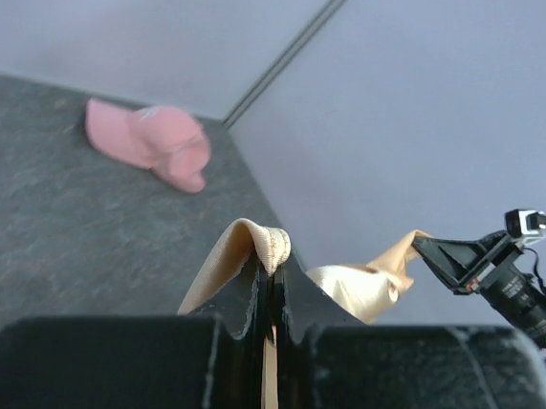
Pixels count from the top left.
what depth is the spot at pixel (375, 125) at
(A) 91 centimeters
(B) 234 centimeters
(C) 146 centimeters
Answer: (A)
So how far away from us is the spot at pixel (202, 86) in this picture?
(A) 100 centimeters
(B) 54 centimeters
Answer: (A)
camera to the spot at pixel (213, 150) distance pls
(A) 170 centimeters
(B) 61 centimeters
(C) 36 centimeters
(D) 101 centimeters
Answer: (D)
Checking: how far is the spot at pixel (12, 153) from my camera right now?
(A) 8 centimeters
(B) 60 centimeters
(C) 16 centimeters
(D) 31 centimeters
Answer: (B)
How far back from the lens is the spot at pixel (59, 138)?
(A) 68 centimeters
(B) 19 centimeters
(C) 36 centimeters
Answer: (A)
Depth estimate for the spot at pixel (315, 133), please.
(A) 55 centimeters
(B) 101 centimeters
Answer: (B)
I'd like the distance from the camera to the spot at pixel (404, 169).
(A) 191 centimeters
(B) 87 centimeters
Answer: (B)
